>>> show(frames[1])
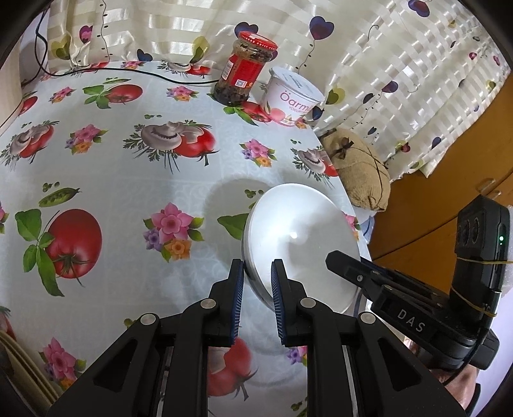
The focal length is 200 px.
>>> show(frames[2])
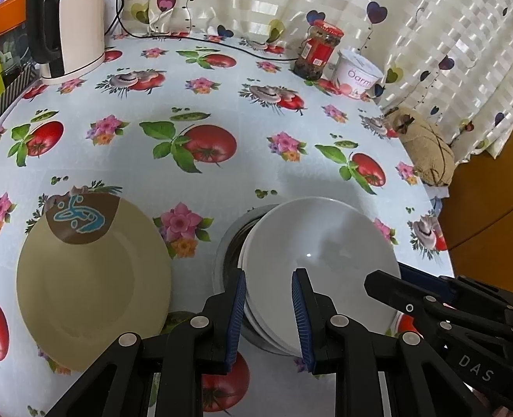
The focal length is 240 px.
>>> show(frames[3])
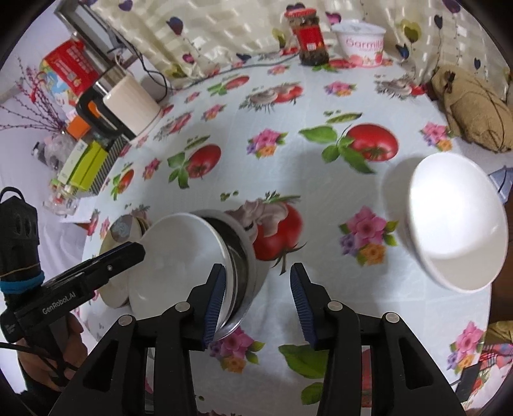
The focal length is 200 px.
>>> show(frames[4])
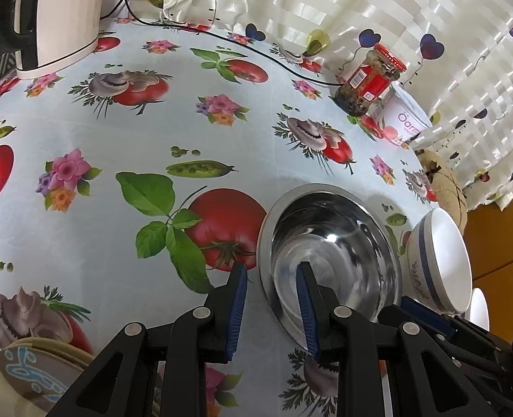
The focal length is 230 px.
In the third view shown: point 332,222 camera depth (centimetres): 18.1
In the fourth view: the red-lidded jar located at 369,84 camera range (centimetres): 29.5
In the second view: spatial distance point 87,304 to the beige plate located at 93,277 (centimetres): 2.3
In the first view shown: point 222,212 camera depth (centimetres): 20.6
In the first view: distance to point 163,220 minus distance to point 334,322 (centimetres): 11.1
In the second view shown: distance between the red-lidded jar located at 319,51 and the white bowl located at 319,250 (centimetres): 42.3
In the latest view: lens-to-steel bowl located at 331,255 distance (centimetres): 18.3
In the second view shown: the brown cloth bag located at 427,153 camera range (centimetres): 55.7
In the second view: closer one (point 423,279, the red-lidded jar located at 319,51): point 423,279
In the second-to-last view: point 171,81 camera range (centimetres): 48.5
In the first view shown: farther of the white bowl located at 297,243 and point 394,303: white bowl located at 297,243
